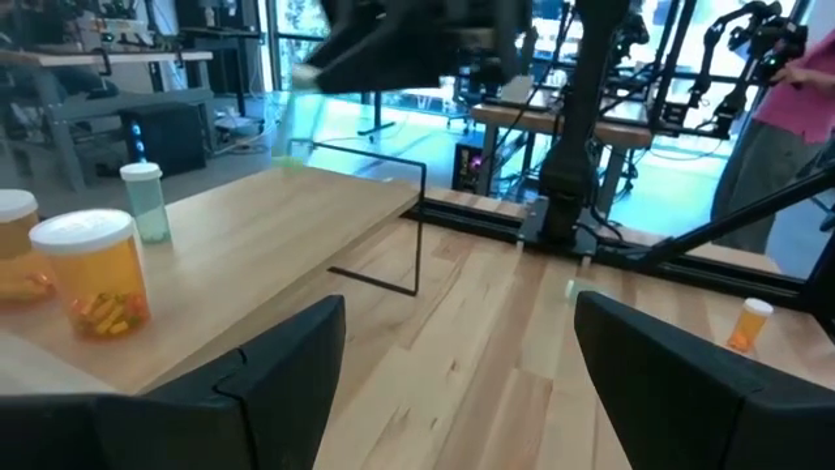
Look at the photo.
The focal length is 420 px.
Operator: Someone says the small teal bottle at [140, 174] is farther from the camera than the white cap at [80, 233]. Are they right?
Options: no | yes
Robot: yes
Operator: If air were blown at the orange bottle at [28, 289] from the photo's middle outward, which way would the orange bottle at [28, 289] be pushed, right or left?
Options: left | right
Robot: left
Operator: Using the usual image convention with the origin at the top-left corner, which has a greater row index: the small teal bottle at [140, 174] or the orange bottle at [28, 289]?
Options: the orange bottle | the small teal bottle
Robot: the orange bottle
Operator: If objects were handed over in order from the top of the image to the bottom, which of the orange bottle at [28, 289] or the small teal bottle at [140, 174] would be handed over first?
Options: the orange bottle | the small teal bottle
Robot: the small teal bottle
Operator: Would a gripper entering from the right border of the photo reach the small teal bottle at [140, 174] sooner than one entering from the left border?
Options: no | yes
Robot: no
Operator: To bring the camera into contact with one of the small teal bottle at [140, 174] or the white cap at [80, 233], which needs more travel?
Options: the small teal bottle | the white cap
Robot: the small teal bottle
